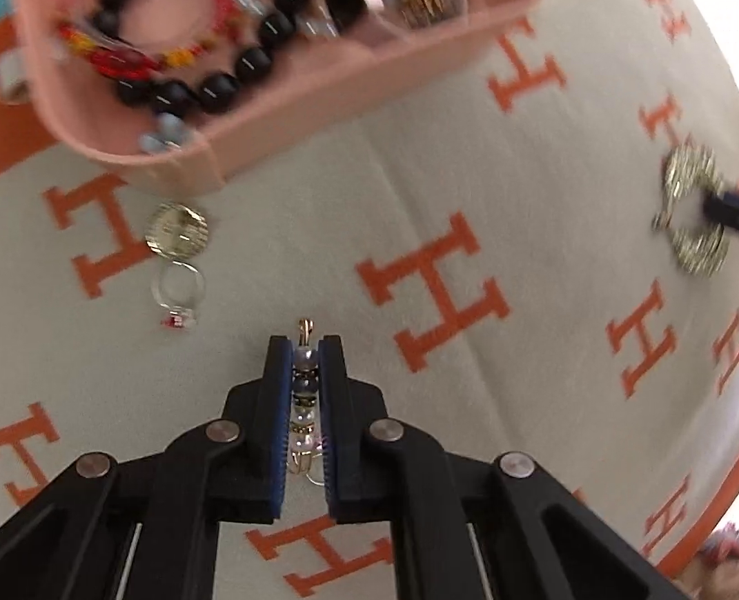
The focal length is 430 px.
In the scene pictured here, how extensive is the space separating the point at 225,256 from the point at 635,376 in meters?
0.194

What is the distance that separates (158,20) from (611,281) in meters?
0.216

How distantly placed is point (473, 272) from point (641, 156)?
0.118 metres

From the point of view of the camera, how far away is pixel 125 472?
68 millimetres

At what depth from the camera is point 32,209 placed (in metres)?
0.113

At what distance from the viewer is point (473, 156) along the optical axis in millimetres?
150

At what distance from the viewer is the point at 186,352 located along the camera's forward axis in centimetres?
13.1

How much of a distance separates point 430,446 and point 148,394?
0.326ft

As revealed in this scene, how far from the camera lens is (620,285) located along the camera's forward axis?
17.2cm

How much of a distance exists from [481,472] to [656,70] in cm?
23.8

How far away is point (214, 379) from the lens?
0.134 meters

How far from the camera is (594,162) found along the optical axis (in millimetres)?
165

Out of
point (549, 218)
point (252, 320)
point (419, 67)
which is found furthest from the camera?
point (549, 218)

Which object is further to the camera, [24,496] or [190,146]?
[24,496]

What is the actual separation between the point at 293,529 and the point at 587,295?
0.150 m

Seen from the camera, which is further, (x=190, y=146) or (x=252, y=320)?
(x=252, y=320)

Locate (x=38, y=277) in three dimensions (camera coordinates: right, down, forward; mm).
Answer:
(-115, -3, 116)

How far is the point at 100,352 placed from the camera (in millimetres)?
124

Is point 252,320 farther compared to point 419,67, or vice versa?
point 252,320

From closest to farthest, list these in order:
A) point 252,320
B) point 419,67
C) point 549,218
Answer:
point 419,67 < point 252,320 < point 549,218

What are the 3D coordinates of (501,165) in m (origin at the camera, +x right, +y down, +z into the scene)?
(0.052, -0.050, 0.153)

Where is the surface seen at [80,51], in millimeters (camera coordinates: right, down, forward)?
(-84, -71, 87)

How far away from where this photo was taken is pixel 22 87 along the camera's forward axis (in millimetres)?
86
